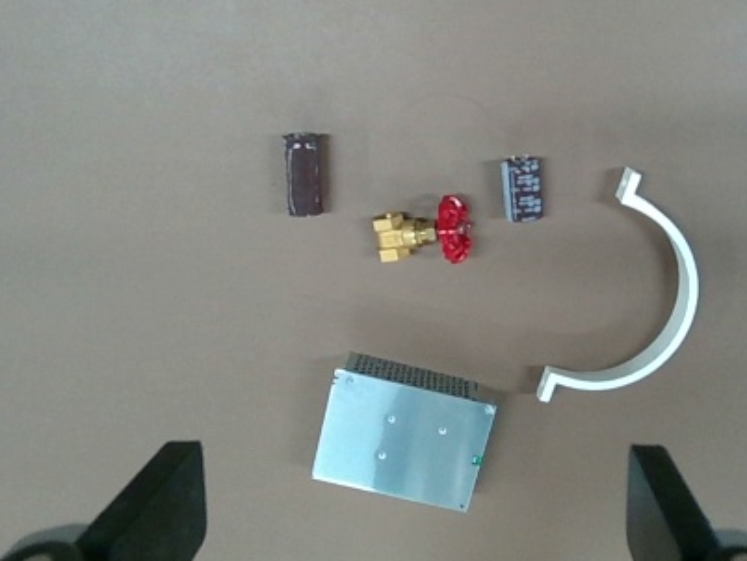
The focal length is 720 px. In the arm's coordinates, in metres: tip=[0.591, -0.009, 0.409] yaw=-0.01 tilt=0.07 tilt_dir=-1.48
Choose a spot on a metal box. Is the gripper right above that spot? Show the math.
Metal box: pixel (407, 428)
Going straight down, the gripper lands at: (443, 216)
Error right in the picture ≈ -0.033 m
Error up in the picture ≈ -0.171 m
Picture right, in the arm's axes = (cos(yaw), sin(yaw)) = (cos(-0.01), sin(-0.01)) = (1.000, -0.010)
Picture up, in the arm's axes = (-sin(yaw), cos(yaw)) = (0.010, 1.000)
Move = error right × picture right + error up × picture up = -0.033 × (1.000, -0.010) + (-0.171) × (0.010, 1.000) = (-0.035, -0.171) m
Target = tip + move = (0.591, -0.009) + (-0.035, -0.171) = (0.556, -0.180) m
Distance to move = √((-0.035)² + (-0.171)²) = 0.175 m
Lined up (within 0.02 m)? 0.175 ≥ 0.02, so no
